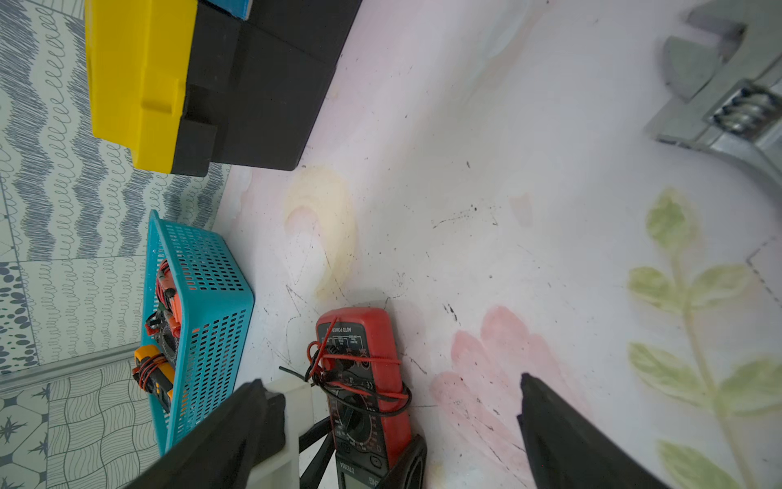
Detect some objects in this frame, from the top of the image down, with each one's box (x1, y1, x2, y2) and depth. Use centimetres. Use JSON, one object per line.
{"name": "yellow and black toolbox", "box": [85, 0, 360, 176], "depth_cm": 21.6}
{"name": "turquoise plastic basket", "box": [143, 211, 254, 456], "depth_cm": 39.4}
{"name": "red multimeter", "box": [316, 308, 411, 489], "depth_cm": 22.5}

